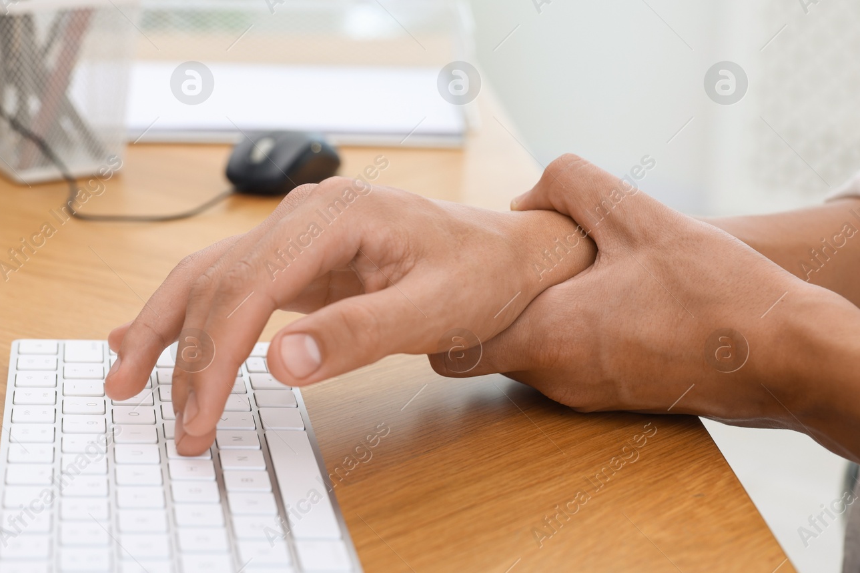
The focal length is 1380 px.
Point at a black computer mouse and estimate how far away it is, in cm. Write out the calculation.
Position in the image: (281, 162)
Endpoints: (226, 170), (336, 154)
Size in the image = √((336 - 226)² + (170 - 154)²) = 111 px
Real size ≈ 7.0 cm
Distance = focal length · real size / size in the image = 1380 · 7.0 / 111 = 87.0 cm
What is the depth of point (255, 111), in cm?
99.2
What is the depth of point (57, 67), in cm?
85.1
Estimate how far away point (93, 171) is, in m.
0.893
